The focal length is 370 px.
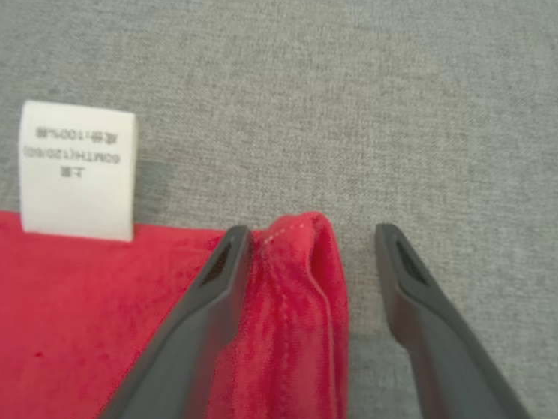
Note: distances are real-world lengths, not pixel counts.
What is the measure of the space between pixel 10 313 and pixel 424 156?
0.123m

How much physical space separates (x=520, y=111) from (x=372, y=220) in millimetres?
73

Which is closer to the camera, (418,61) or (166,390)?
(166,390)

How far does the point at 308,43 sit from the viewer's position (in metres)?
0.135

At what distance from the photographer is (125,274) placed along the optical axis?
0.098 m

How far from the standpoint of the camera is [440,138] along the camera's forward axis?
120 mm

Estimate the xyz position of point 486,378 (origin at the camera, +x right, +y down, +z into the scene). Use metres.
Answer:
(0.035, 0.029, 0.061)

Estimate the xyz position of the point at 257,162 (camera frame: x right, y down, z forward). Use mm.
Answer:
(-6, -14, 114)

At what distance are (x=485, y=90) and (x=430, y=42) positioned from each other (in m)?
0.028

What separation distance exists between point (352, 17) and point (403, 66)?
30 mm

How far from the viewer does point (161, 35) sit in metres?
0.134

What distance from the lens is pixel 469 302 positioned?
0.100 m

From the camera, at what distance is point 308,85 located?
12.7 centimetres

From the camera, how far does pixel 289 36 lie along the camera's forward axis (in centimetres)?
13.6

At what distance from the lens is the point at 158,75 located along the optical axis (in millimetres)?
126

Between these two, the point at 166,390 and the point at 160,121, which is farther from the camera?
the point at 160,121

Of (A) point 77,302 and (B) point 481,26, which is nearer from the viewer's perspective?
(A) point 77,302

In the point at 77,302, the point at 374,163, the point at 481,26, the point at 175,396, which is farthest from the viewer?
the point at 481,26

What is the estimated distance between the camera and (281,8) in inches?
5.62

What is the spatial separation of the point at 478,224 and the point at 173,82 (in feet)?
0.354

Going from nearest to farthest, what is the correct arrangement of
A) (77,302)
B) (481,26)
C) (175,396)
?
(175,396) < (77,302) < (481,26)

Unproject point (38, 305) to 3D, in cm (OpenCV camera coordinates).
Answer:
(-5.9, 2.4, 9.4)
